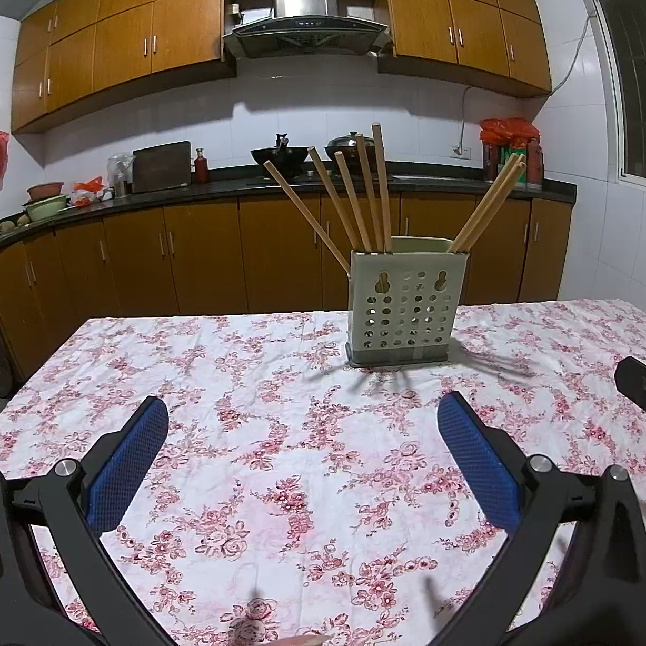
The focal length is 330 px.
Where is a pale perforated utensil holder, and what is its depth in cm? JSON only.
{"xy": [402, 314], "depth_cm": 35.8}
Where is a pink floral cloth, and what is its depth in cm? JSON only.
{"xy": [305, 497], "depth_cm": 22.5}
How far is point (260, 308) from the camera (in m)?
1.658
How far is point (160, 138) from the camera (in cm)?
178.0
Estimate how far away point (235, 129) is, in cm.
178.6
